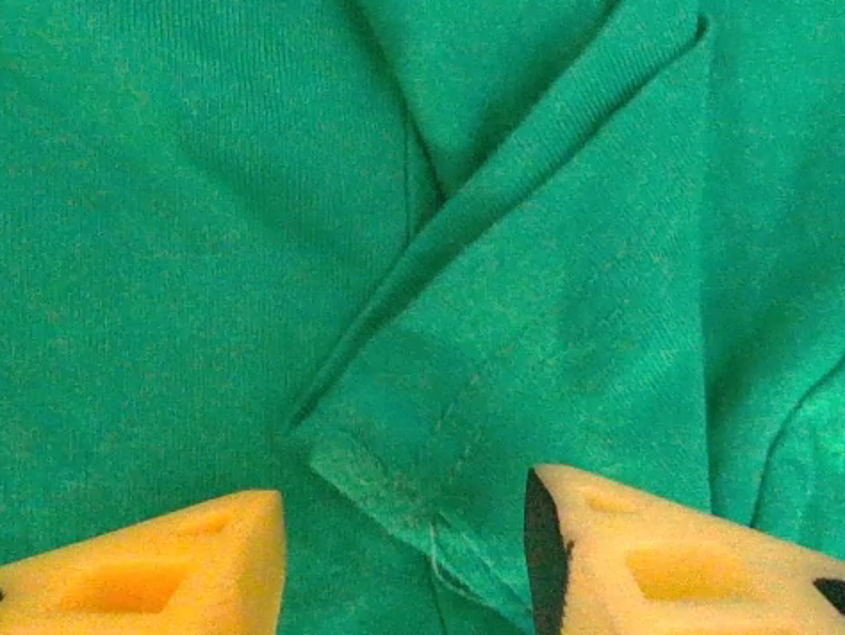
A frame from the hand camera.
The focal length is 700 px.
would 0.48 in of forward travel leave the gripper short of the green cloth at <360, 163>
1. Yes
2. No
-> 1.
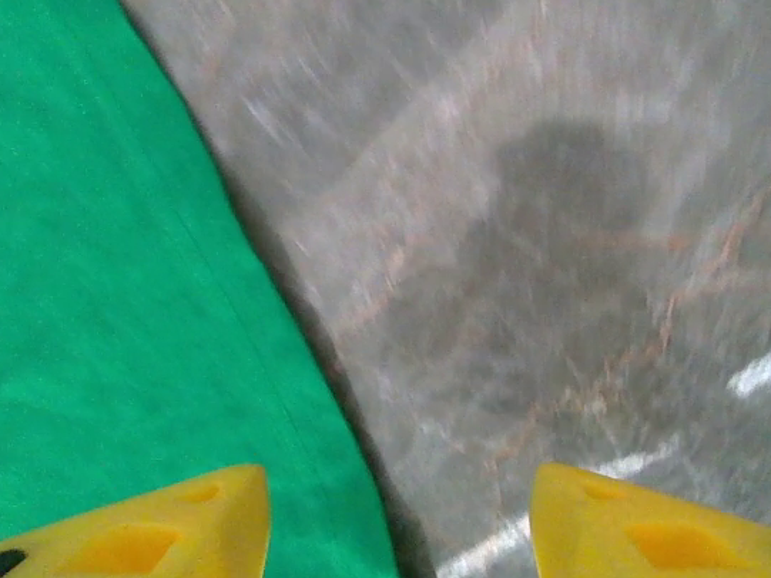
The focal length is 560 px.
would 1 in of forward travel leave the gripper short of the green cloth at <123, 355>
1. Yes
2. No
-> 1.
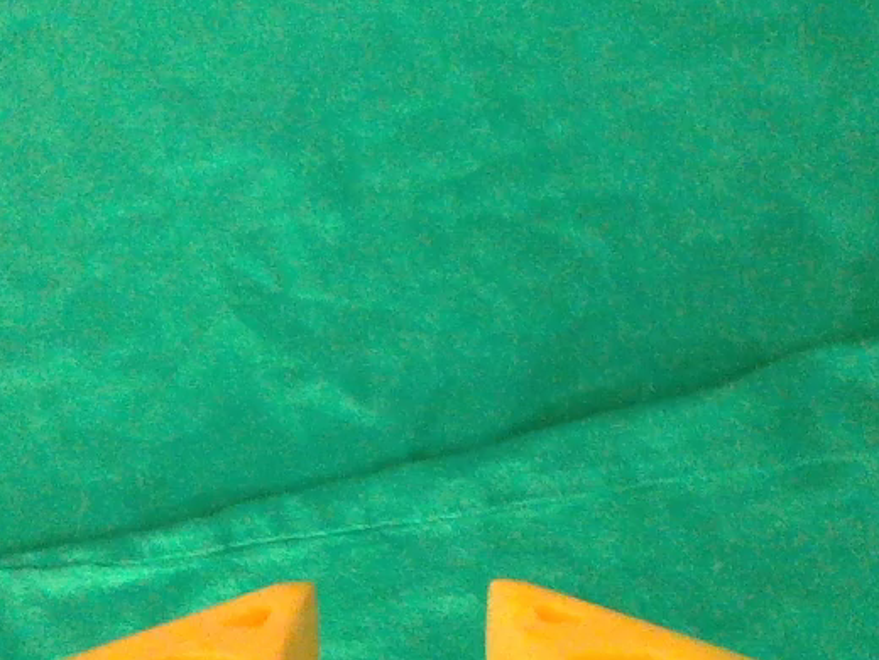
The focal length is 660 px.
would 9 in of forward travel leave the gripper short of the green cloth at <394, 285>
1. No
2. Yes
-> 1.
